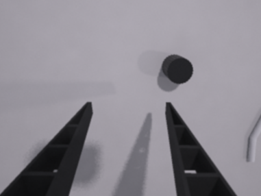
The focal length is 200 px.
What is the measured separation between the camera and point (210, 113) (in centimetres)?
21.2

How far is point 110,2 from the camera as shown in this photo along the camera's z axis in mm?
166

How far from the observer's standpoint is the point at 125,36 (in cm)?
17.7

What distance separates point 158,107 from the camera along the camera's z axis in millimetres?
205

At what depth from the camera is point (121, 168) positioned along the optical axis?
22.6 centimetres

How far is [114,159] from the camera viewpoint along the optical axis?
0.726ft

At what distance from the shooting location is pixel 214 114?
213 millimetres

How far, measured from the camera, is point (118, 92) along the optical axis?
0.196m

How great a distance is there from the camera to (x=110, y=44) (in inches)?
7.05
